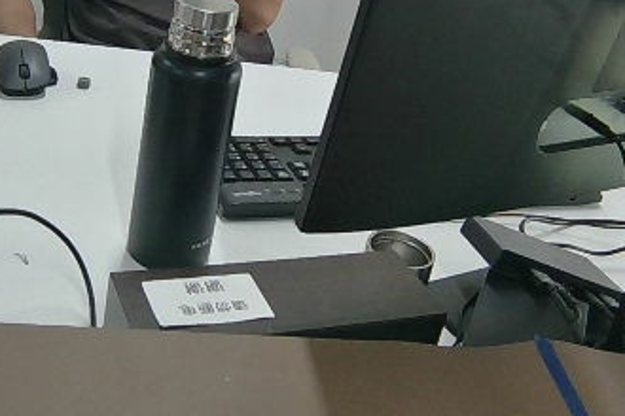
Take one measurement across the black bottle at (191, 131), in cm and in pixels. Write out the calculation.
Real size ≈ 6.6 cm
Edges: (143, 125), (227, 137)
Size in pixels = √((227 - 143)² + (137 - 125)²) = 85 px
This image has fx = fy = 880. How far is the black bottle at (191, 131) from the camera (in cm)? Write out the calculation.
Depth = focal length · real size / size in pixels = 880 · 6.6 / 85 = 68.3 cm
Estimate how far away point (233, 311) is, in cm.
58.2
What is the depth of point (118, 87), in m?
1.032
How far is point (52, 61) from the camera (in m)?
1.063
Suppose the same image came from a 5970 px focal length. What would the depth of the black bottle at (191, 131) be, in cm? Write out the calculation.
Depth = focal length · real size / size in pixels = 5970 · 6.6 / 85 = 463.6 cm
